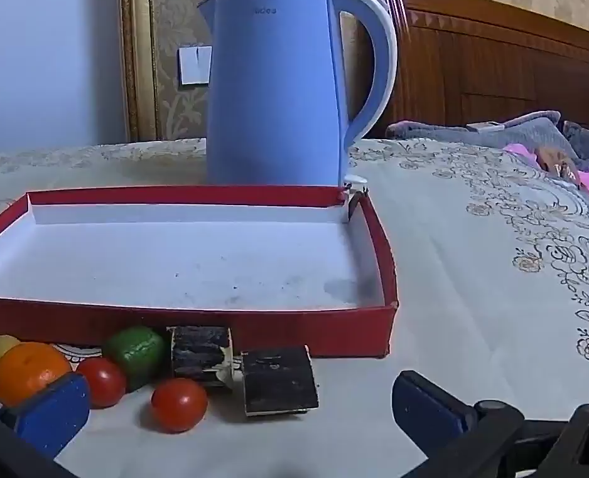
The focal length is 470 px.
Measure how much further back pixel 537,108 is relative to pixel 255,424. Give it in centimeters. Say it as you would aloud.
One hundred nineteen centimetres.
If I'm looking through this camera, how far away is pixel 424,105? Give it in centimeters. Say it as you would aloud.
One hundred twenty-two centimetres.
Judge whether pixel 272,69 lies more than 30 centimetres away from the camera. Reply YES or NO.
YES.
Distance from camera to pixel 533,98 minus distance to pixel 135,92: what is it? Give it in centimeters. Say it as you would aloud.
Forty centimetres.
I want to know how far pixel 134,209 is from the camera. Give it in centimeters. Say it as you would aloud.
Forty-two centimetres.
